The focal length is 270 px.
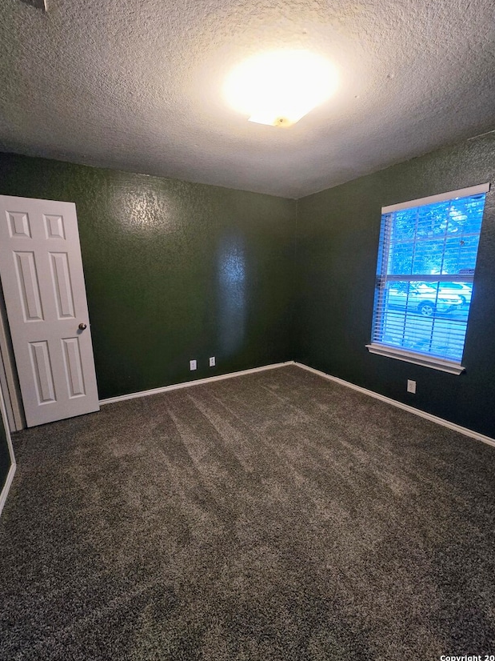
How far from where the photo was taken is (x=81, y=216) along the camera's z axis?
270 cm

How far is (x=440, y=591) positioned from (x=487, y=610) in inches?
6.2

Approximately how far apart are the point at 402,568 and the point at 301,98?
2557 millimetres

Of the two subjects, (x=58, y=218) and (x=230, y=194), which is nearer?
(x=58, y=218)

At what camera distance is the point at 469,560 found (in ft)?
4.20

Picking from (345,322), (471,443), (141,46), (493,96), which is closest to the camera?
(141,46)

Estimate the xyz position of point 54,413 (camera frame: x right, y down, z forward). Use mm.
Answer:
(-1849, 795, 2635)

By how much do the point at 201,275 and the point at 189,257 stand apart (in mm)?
257

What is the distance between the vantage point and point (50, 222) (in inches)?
96.9

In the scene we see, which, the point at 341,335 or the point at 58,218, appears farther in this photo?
the point at 341,335

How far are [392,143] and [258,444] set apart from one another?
2692 millimetres

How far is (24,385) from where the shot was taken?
249 centimetres

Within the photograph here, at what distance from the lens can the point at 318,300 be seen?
3.72 metres

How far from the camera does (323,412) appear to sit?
2724 millimetres

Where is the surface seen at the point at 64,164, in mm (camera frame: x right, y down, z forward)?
(-1715, -1556, 2588)

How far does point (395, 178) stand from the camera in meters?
2.66

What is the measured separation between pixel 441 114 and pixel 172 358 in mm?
3232

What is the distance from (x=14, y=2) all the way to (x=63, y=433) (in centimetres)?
269

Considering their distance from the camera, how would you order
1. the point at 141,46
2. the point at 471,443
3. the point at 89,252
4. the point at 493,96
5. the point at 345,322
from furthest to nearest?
the point at 345,322
the point at 89,252
the point at 471,443
the point at 493,96
the point at 141,46

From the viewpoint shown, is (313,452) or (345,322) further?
(345,322)

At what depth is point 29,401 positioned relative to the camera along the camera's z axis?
251cm

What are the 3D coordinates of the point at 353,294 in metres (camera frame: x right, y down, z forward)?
(1.26, -0.43, 3.21)

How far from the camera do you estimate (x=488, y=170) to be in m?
2.06
